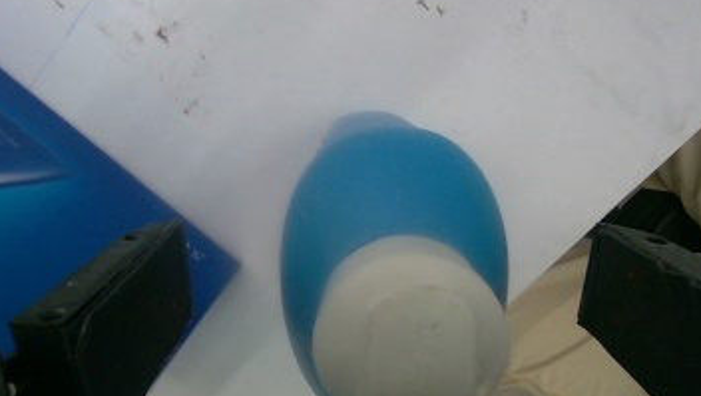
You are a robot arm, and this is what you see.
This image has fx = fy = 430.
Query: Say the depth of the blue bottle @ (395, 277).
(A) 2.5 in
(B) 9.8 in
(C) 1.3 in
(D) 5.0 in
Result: A
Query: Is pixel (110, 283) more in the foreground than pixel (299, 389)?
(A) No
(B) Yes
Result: B
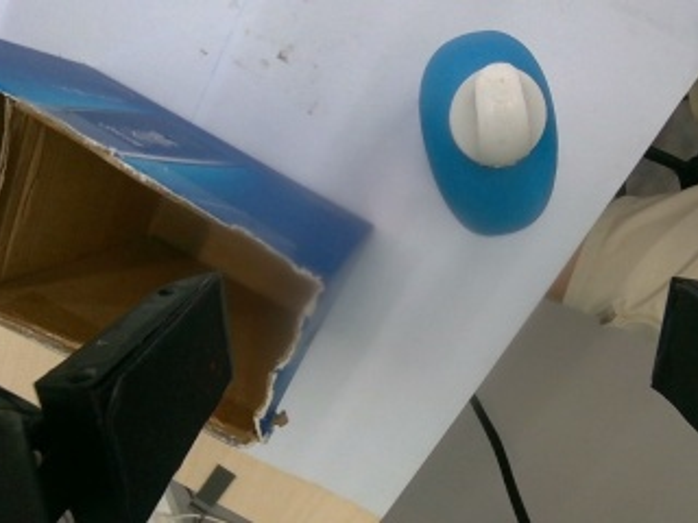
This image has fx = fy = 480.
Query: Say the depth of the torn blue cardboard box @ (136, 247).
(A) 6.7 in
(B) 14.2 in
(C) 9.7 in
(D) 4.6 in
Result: B
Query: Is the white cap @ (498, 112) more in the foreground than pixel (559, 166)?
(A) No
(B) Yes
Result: B
